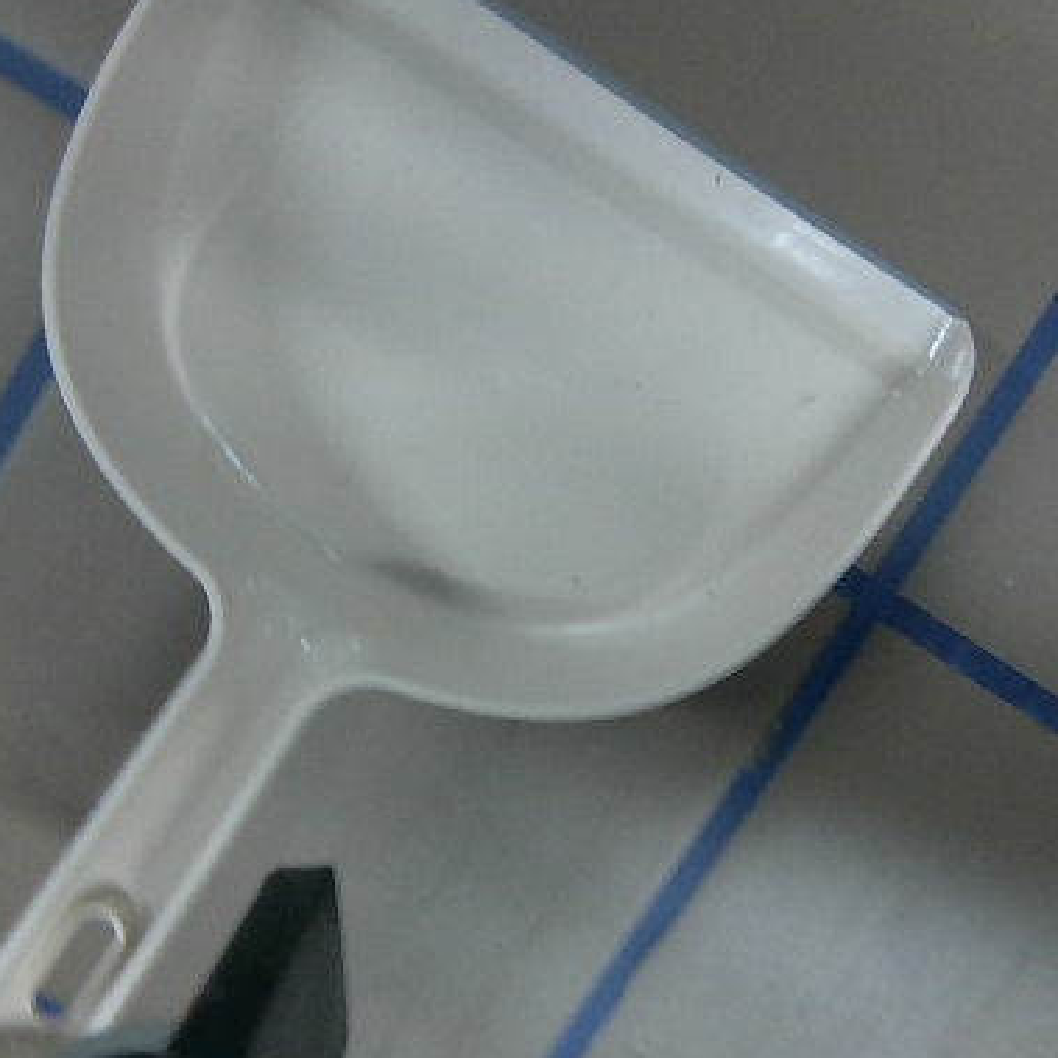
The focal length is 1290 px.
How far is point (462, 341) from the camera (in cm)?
37.2
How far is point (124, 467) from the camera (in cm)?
34.8
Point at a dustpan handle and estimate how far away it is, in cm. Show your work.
Pixel: (115, 897)
Edges: (82, 827), (193, 897)
Size in pixels = √((193 - 82)² + (897 - 827)²) = 131 px
Real size ≈ 3.6 cm
Depth = focal length · real size / size in pixels = 1290 · 3.6 / 131 = 35.5 cm
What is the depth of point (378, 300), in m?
0.366
